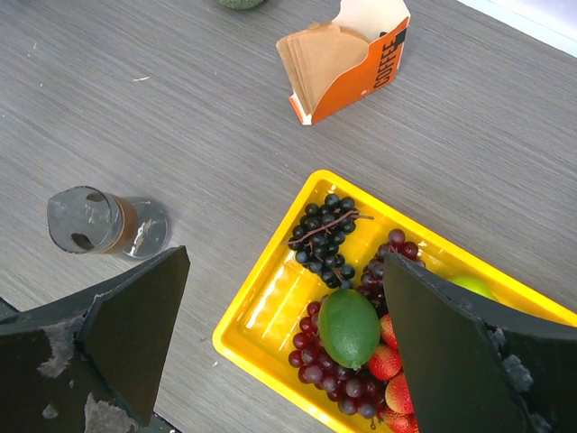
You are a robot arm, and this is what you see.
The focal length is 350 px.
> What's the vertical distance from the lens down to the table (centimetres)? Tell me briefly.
It's 47.4 cm up.
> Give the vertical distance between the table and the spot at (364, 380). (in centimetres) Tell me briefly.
It's 6.3 cm up.
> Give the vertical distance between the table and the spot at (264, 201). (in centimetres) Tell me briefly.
Its height is 0.0 cm.
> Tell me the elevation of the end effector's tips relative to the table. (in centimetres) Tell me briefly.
I'd estimate 32.4 cm.
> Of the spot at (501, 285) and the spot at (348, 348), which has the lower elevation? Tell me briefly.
The spot at (501, 285) is lower.
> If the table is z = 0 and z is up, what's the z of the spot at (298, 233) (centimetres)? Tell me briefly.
It's 5.0 cm up.
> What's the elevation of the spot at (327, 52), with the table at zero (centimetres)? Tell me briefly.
Its height is 7.2 cm.
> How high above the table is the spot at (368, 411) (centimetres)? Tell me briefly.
Its height is 7.5 cm.
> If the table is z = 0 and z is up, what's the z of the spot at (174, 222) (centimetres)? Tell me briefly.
It's 0.0 cm up.
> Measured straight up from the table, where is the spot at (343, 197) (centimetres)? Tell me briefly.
It's 5.1 cm up.
